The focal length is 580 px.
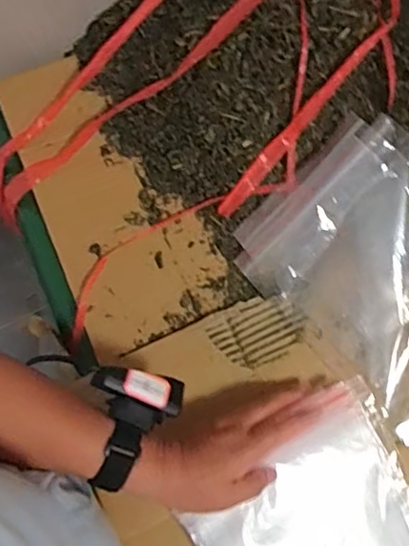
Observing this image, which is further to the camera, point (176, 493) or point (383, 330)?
point (383, 330)

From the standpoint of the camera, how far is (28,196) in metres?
0.632

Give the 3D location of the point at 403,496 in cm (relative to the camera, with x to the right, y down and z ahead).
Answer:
(17.6, 19.7, 51.4)

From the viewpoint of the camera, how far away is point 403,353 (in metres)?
0.533

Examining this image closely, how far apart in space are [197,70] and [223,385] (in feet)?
1.023

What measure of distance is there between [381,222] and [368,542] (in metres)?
0.282

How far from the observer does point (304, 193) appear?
56.0cm

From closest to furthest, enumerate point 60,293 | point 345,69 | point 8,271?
point 345,69
point 60,293
point 8,271

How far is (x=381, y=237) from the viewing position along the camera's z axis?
1.762 ft

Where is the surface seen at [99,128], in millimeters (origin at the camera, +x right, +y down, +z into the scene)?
(-111, -154, 623)

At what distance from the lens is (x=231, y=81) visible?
22.32 inches

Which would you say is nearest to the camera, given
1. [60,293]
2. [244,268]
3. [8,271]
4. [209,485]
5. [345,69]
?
[209,485]

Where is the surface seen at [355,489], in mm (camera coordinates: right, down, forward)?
(132, 189, 511)

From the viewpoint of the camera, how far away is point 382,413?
533 mm

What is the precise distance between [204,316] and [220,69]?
244 millimetres

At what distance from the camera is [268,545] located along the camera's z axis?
0.511 meters

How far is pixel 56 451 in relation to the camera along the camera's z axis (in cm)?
43.9

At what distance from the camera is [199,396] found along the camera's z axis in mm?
557

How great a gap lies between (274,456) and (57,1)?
0.547 meters

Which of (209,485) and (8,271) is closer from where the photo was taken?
(209,485)

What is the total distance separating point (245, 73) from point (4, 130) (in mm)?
303

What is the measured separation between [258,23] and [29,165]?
11.13 inches

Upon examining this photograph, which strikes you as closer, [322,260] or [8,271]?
[322,260]
